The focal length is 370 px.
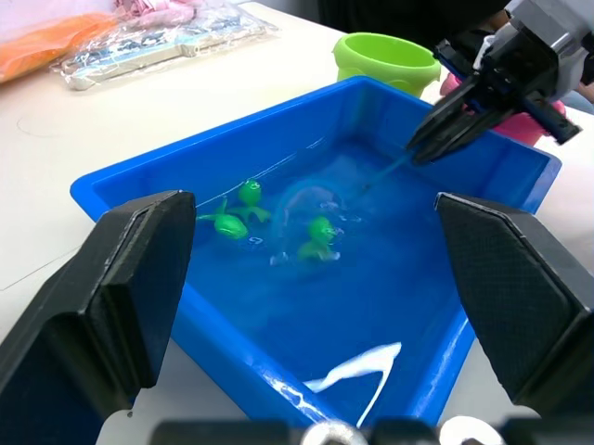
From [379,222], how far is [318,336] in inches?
4.50

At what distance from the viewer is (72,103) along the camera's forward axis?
0.409 meters

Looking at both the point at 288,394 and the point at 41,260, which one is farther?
the point at 41,260

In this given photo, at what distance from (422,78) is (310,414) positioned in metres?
0.335

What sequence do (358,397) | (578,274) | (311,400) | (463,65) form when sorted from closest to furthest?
(578,274), (311,400), (358,397), (463,65)

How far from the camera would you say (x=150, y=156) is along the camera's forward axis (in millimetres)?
212

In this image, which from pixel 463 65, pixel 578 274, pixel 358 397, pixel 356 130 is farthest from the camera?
pixel 356 130

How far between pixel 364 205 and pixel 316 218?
0.169 feet

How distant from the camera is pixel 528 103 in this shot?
0.754 ft

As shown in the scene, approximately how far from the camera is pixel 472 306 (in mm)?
82

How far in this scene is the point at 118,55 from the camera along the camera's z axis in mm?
464

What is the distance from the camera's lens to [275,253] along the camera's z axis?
245 mm

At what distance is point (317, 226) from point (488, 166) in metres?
0.163

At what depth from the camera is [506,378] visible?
0.071m

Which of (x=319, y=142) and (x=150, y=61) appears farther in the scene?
(x=150, y=61)

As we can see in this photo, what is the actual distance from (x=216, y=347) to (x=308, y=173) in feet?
0.659

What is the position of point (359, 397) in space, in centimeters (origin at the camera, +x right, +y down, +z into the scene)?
(3.2, 8.7, 17.7)

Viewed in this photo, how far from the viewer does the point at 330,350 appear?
197 millimetres

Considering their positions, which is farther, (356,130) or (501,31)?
(356,130)

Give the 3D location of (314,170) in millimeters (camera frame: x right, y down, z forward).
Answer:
(17, -45, 318)

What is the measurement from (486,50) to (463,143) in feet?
0.201

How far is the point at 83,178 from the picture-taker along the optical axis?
19.4 centimetres

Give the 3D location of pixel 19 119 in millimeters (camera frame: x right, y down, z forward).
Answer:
(-288, -108, 373)
